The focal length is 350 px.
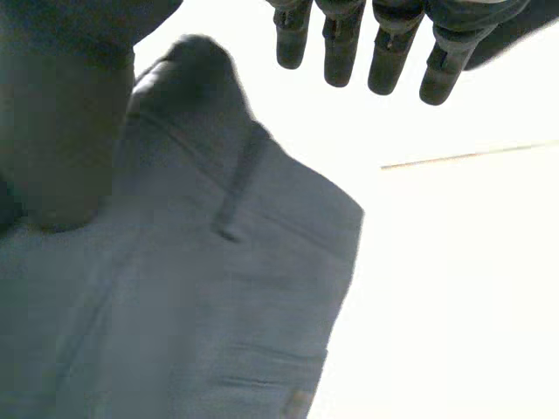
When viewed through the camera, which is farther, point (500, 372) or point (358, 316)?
point (358, 316)

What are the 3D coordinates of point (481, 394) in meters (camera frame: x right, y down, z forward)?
(0.342, 0.314, 0.568)

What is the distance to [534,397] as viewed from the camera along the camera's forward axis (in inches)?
21.19

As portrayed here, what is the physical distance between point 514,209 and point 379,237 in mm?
286

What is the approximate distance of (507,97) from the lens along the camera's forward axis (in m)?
0.779

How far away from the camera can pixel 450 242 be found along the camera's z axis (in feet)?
2.439

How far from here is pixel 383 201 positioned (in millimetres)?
885

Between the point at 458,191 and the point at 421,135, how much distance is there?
0.540ft

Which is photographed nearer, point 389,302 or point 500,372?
point 500,372

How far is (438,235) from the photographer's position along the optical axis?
765mm

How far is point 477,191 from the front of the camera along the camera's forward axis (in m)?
0.785

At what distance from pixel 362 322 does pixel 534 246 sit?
14.46 inches

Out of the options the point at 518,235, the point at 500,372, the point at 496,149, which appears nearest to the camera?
the point at 500,372

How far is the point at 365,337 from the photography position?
689mm

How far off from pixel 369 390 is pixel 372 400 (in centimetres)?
1.7

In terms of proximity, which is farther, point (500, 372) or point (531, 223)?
point (531, 223)

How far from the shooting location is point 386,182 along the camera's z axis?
3.009ft

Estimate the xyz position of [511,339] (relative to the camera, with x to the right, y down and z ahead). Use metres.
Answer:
(0.410, 0.231, 0.594)

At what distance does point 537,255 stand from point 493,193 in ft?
0.552

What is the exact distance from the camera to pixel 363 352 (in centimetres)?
67.0

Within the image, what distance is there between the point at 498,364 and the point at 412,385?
0.147m

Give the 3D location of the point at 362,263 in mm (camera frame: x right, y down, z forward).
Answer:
(197, 129, 785)

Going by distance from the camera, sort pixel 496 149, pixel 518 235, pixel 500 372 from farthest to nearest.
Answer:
1. pixel 496 149
2. pixel 518 235
3. pixel 500 372
